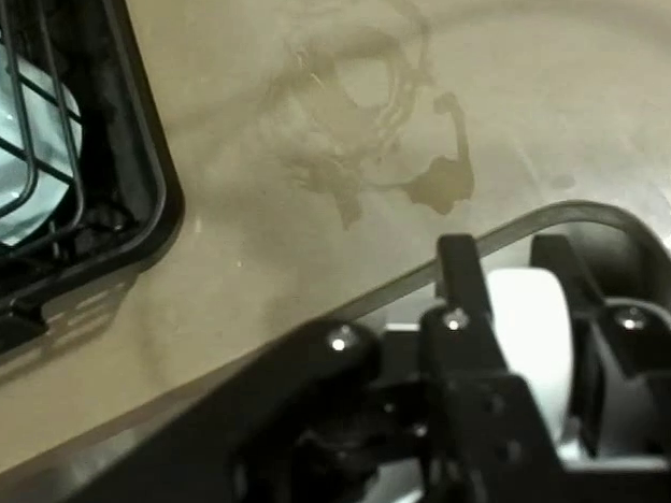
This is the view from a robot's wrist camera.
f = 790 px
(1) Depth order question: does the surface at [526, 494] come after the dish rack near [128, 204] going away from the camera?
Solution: no
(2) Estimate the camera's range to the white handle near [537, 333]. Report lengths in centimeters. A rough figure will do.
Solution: about 14 centimeters
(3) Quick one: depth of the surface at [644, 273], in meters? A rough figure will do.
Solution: about 0.29 meters
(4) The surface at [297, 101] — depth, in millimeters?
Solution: about 343 millimeters
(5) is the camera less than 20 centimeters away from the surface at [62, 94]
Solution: no
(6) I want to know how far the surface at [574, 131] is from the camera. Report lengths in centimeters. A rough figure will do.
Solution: about 29 centimeters
